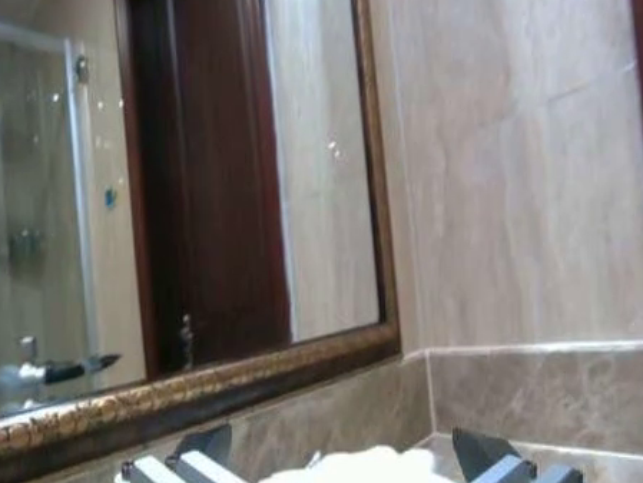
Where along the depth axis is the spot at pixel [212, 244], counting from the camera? Around 58.0 inches.
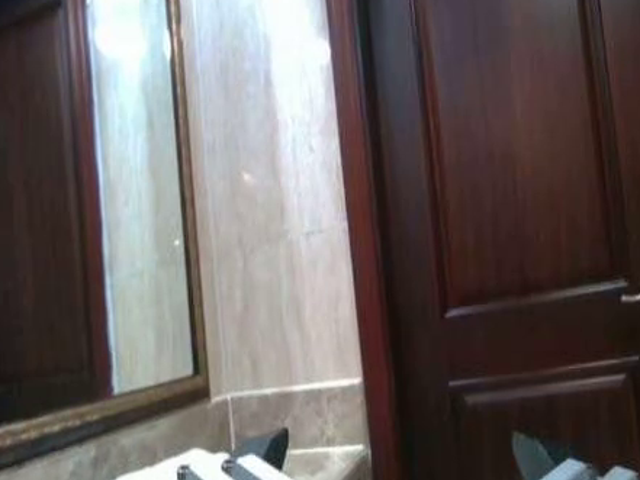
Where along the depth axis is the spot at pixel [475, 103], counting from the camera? Around 46.4 inches.
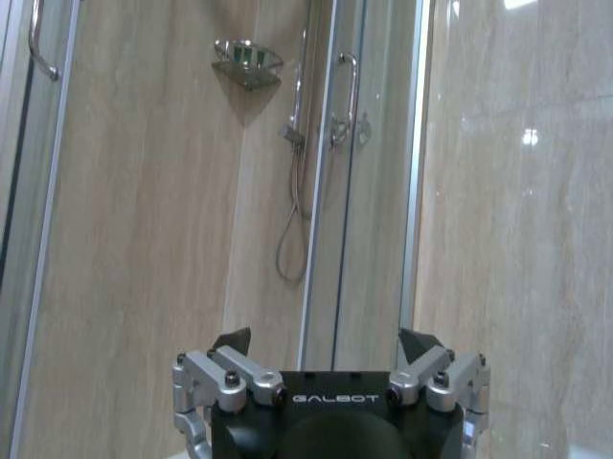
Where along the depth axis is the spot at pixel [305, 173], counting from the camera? Around 49.2 inches.
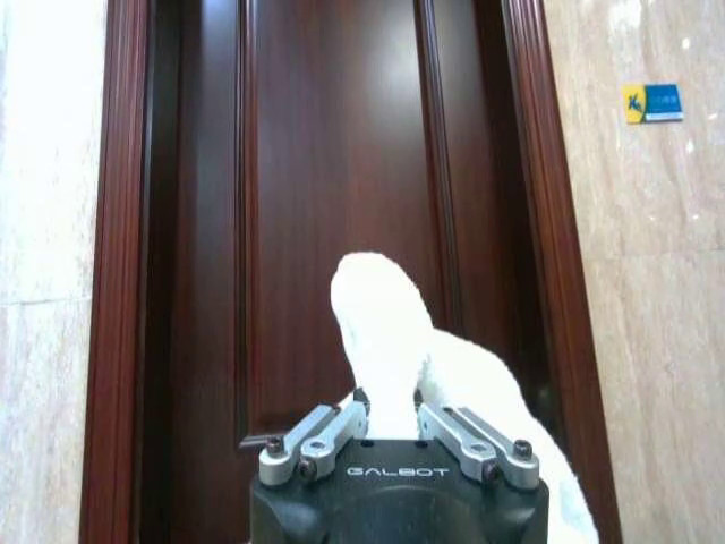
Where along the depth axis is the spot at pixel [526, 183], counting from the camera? Around 28.1 inches.
